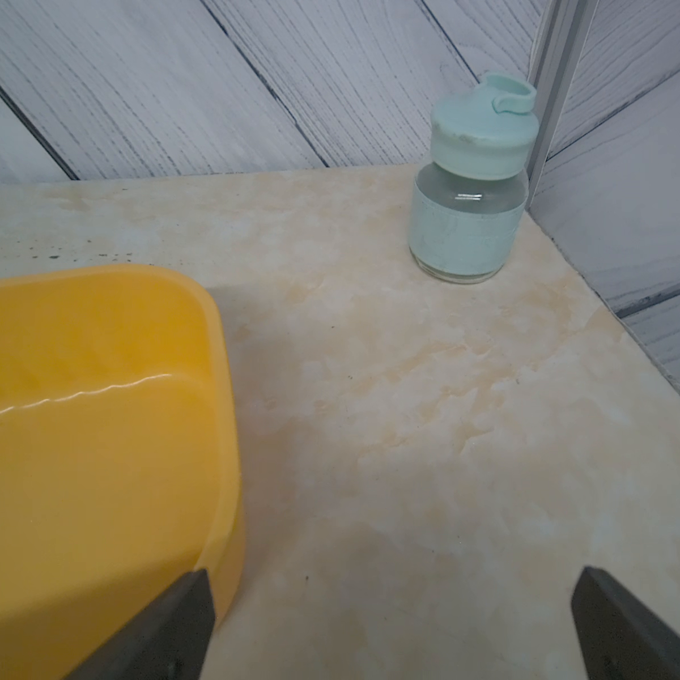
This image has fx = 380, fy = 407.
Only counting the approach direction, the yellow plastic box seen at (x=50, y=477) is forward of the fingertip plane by 0.069 m.
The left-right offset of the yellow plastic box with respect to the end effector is 0.160 m to the left.
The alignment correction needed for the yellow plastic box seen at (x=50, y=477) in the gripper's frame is 0.160 m to the left and 0.037 m down.
